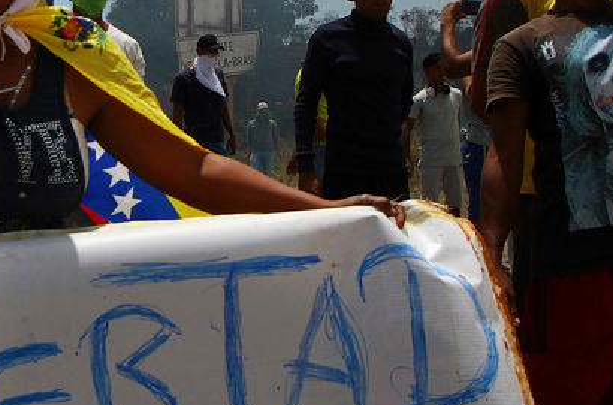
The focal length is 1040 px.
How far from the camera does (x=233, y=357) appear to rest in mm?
1974

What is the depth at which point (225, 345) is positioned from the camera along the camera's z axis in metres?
1.97

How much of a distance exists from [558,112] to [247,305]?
1425mm

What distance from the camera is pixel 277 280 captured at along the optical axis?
2006 millimetres

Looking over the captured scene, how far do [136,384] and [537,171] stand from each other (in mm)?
1663

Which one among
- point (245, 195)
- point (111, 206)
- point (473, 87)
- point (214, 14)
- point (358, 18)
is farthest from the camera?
point (214, 14)

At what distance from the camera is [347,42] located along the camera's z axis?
5.38 meters

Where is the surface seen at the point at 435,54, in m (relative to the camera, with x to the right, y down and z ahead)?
(1.16, -1.35, 9.66)

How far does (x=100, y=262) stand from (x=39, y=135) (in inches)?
13.9

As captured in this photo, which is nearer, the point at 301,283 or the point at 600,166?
the point at 301,283

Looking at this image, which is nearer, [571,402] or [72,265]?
[72,265]

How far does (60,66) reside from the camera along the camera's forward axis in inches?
84.4

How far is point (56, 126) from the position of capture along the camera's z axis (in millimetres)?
2095

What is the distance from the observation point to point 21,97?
207cm

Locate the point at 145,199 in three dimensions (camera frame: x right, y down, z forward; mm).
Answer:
(-468, -7, 3029)

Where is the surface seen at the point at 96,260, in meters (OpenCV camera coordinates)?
(-0.38, 0.11, 1.86)

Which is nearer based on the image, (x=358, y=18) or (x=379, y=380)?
(x=379, y=380)

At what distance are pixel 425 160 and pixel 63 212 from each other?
7.42 m

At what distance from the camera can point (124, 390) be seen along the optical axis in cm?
189

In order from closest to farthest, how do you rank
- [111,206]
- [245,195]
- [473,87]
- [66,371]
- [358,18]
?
[66,371] → [245,195] → [111,206] → [473,87] → [358,18]

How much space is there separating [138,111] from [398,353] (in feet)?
2.42

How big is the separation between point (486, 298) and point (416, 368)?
0.69ft

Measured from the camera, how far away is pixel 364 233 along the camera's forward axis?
208 centimetres
